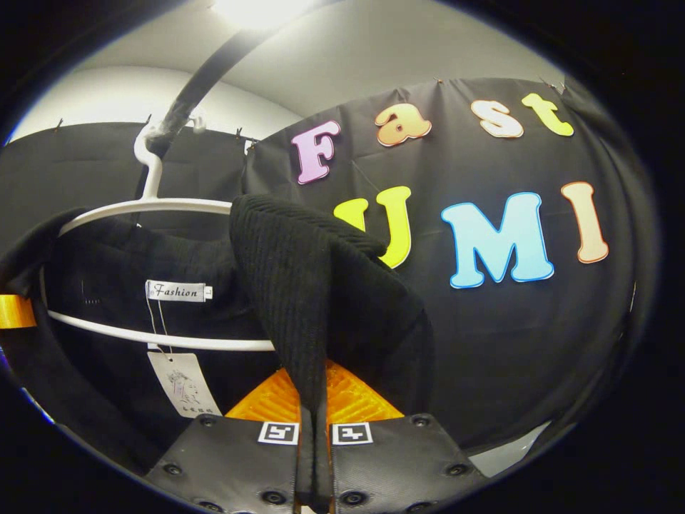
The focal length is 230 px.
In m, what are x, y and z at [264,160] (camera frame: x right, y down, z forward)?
(-0.416, -0.608, 1.107)

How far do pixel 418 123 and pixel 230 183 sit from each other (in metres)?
0.973

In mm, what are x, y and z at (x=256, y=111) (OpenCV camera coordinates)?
(-920, -1925, 1995)

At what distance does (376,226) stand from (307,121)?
76.5 cm

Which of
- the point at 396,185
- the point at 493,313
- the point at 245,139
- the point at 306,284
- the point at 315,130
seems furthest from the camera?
the point at 245,139

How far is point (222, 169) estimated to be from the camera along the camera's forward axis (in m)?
1.030

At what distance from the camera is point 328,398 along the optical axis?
8.5 centimetres

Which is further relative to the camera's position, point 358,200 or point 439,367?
point 358,200

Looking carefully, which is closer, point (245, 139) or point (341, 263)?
point (341, 263)

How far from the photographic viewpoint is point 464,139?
0.635m

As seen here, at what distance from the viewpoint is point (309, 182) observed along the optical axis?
0.962 meters

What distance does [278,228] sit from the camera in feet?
0.367

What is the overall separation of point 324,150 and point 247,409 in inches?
41.81

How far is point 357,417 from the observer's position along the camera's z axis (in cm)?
7.2

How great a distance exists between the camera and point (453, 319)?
0.647 meters

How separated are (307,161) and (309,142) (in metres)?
0.125

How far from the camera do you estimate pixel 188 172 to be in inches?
34.54

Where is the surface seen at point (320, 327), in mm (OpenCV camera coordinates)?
(-10, 39, 106)

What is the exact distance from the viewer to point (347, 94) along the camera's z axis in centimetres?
190.8

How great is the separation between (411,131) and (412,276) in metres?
0.619

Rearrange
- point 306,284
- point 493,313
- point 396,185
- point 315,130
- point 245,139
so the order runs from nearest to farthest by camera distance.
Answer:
point 306,284, point 493,313, point 396,185, point 315,130, point 245,139

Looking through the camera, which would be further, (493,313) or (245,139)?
(245,139)
